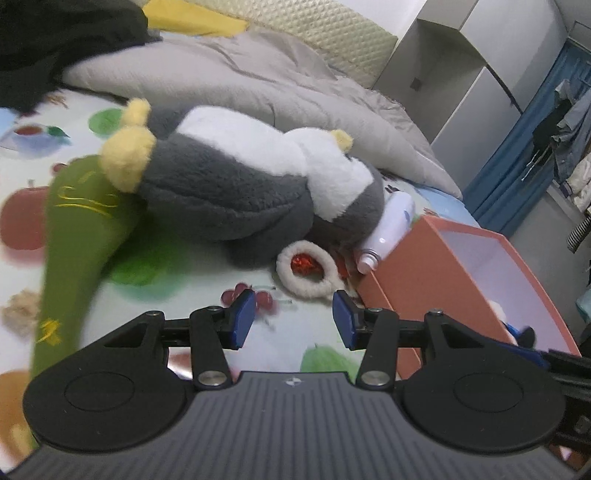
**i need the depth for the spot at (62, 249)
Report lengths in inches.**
About 5.6in.

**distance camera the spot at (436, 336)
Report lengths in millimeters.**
About 77mm.

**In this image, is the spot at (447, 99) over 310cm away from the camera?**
No.

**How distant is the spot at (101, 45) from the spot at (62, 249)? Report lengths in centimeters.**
About 47.4cm.

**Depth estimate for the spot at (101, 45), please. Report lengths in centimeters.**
About 34.1cm.

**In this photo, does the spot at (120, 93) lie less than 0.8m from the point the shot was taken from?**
Yes.

